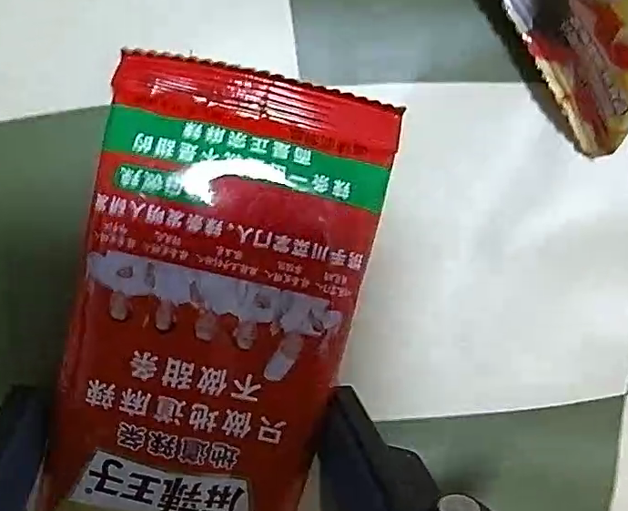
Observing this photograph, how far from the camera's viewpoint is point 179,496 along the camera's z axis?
0.102m

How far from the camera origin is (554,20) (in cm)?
10.5

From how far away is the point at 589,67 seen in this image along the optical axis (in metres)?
0.105

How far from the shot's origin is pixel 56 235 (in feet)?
0.369

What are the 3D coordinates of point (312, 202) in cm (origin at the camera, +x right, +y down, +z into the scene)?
(0.0, -0.9, 10.1)

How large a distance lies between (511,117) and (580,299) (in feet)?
0.136

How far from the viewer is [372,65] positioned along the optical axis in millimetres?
111

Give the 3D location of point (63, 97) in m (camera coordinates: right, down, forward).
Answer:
(-0.054, -0.035, 0.112)

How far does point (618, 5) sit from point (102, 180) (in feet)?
0.346

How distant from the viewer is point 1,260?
11.4 cm

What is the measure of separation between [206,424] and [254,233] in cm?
3.7

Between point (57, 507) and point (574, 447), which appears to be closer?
point (57, 507)

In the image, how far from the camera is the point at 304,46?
11.1 centimetres

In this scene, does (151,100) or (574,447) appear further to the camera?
(574,447)

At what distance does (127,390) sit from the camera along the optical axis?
0.326ft

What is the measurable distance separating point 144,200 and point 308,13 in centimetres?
5.3

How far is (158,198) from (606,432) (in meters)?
0.117

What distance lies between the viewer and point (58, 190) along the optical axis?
0.368 feet

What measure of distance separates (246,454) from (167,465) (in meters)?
0.016

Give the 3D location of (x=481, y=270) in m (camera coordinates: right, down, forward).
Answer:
(0.035, 0.003, 0.113)
